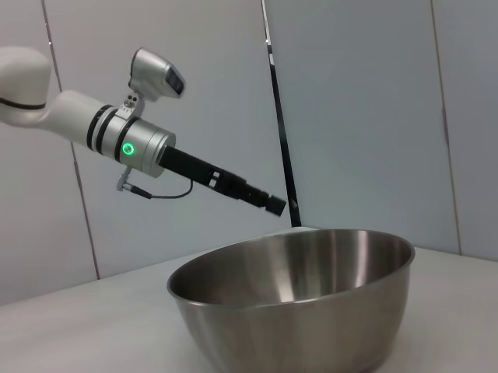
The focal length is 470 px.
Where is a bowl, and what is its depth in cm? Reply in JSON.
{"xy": [310, 302], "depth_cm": 32.3}
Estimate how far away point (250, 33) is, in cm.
92.8
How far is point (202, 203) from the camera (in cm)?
89.8
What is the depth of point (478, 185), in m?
0.603
